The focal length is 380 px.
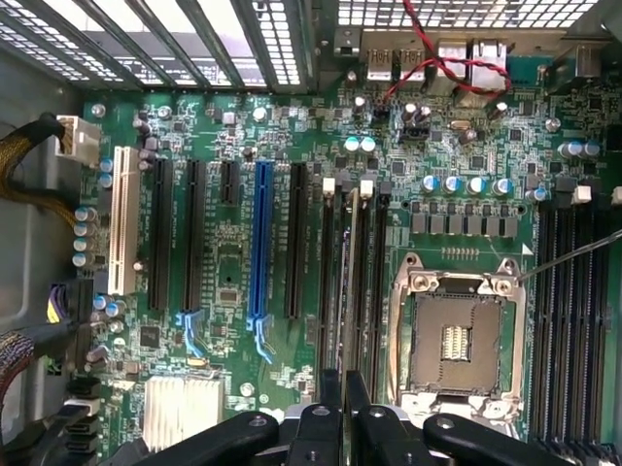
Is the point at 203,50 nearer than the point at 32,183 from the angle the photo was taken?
Yes

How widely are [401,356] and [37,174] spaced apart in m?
0.23

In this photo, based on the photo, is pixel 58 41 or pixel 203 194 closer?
pixel 58 41

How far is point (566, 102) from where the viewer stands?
0.22 m

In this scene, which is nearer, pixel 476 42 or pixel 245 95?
pixel 476 42

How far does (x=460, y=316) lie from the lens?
0.22m

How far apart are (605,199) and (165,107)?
0.25 meters

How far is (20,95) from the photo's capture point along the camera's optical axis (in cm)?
19.8

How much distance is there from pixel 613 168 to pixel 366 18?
165 mm

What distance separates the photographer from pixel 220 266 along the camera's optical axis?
231 millimetres

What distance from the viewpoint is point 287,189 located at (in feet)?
0.75

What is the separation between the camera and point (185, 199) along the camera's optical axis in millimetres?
230

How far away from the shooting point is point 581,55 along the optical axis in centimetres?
19.5

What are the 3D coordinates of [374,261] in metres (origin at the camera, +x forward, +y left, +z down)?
(0.223, -0.038, 0.014)

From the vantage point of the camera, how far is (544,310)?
0.22m

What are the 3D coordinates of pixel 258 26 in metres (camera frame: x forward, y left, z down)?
(0.156, 0.021, -0.087)

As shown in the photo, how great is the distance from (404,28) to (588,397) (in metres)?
0.23
